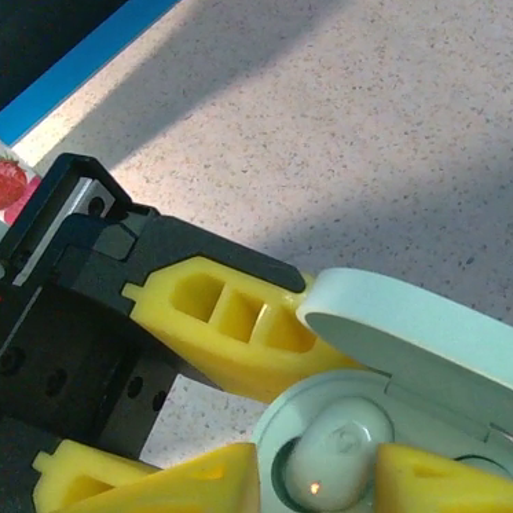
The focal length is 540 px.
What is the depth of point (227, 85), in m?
0.462
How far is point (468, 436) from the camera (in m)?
0.099
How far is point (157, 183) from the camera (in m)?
0.444
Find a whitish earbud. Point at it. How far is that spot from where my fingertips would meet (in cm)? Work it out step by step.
Where the fingertips would meet: at (316, 471), depth ≈ 9.3 cm
Whitish earbud: at (334, 454), depth ≈ 9.7 cm
Forward = object depth − fingertip depth = 9.7 − 9.3 = 0.4 cm
Right of the fingertips ≈ 0.3 cm
Down from the fingertips ≈ -0.1 cm
Straight-line distance = √(forward² + right² + down²) = √(0.4² + 0.3² + (-0.1)²) = 0.5 cm
